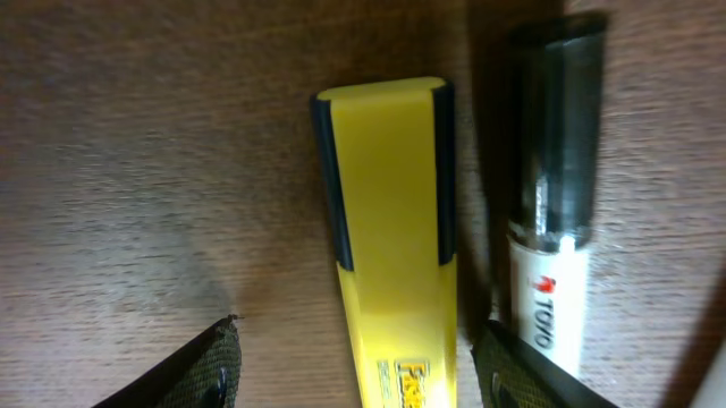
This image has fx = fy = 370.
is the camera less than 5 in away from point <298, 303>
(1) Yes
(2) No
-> (1)
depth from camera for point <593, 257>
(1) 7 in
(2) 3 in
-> (2)
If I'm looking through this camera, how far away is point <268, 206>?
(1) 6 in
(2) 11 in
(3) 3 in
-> (3)
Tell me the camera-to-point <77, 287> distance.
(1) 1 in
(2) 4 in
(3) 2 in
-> (2)
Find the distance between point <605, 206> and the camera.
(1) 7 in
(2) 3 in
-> (2)
